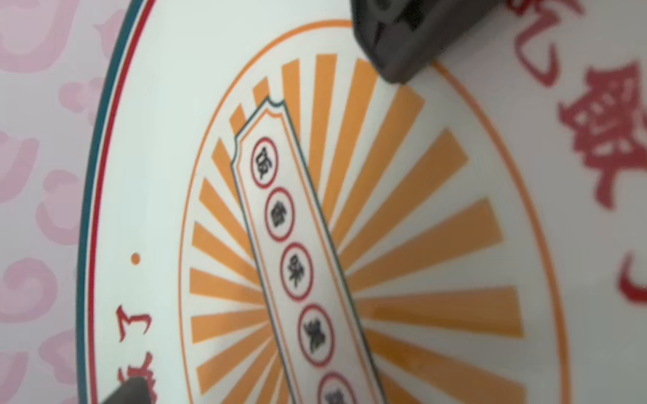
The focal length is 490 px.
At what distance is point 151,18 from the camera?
0.16 meters

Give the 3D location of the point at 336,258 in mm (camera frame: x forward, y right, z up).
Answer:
(126, 4, -12)

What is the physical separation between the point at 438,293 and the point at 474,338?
0.035 feet

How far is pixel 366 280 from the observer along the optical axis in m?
0.12

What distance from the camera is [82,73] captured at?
1.280 ft

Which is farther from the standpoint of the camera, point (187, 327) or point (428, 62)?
point (187, 327)

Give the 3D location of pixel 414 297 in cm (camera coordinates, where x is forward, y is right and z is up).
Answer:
(10.9, 2.0, -1.9)

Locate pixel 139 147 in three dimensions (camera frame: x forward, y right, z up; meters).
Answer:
(0.171, -0.062, 0.018)

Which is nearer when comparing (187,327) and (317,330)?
(317,330)

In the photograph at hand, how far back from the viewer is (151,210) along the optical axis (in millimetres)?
173

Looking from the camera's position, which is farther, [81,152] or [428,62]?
[81,152]

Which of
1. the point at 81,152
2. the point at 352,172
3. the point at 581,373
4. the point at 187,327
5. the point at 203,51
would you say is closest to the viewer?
the point at 581,373

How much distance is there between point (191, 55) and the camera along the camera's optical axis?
148mm

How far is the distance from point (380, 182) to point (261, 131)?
0.146ft

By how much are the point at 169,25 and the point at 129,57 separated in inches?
0.96

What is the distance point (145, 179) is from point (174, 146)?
0.054ft

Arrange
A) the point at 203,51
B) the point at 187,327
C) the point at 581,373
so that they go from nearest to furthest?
the point at 581,373
the point at 203,51
the point at 187,327

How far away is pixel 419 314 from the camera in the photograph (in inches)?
4.28

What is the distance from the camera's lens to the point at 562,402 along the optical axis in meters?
0.09

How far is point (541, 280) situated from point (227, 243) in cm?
9.7

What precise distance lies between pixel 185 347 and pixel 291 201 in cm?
6.4

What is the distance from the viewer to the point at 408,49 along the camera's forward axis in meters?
0.08

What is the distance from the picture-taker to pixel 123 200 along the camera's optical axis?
177 millimetres
